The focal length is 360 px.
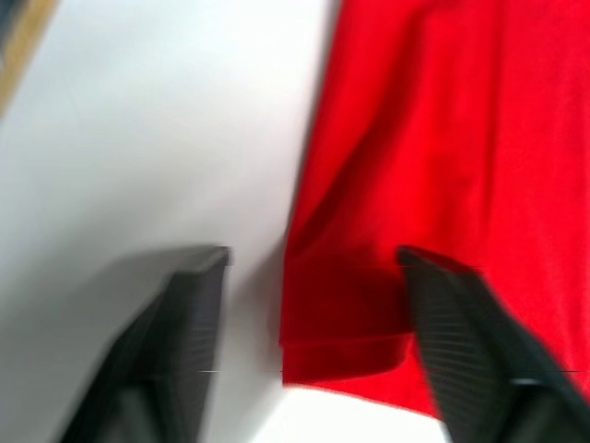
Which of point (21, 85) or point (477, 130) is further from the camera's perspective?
point (477, 130)

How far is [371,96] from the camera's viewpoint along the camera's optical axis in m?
0.126

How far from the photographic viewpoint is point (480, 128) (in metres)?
0.143

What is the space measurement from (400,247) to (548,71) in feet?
0.406

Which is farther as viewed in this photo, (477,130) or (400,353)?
(477,130)

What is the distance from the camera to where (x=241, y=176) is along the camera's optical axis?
0.105m

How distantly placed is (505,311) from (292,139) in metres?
0.074

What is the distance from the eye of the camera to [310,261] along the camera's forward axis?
104mm

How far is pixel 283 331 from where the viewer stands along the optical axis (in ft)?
0.325

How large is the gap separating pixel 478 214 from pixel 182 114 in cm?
10.9

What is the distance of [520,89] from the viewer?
0.153 m

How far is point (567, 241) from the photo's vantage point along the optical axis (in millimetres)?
145

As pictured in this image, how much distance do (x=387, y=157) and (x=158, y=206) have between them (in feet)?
0.236

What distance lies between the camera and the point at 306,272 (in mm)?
103

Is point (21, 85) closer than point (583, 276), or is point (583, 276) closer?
point (21, 85)

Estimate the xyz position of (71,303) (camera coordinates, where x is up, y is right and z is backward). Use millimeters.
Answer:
(-20, -54, -87)

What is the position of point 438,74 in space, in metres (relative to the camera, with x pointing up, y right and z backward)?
(0.055, 0.054, -0.134)

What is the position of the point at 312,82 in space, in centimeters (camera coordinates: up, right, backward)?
(4.5, 0.6, -11.9)

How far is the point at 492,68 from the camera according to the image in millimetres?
150

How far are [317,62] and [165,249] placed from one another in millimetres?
78
